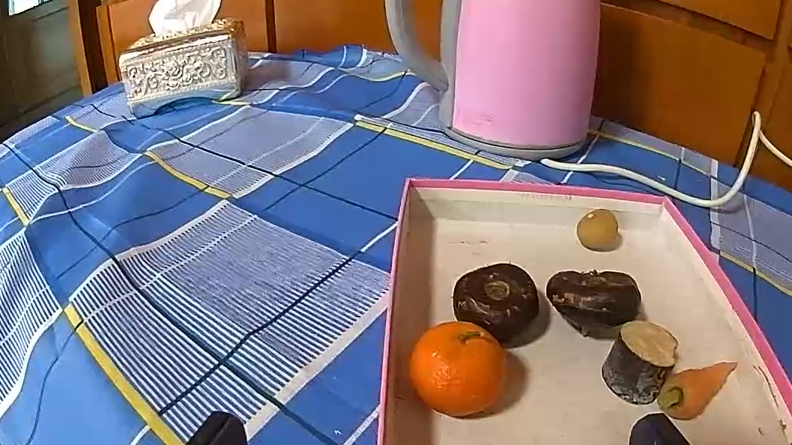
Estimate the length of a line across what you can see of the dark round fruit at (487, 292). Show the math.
Physical size ~ 4.3 cm
Endpoints: (460, 277), (536, 319)
Size in pixels = sqrt((536 - 460)**2 + (319 - 277)**2) = 87 px
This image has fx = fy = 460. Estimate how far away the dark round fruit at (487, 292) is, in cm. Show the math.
Distance = focal length * physical size / size in pixels = 460 * 4.3 / 87 = 22.7 cm
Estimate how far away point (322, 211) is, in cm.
32.3
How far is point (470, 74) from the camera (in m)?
0.363
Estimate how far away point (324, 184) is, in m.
0.352
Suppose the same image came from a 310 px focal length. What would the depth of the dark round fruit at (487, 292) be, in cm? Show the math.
Distance = focal length * physical size / size in pixels = 310 * 4.3 / 87 = 15.3 cm
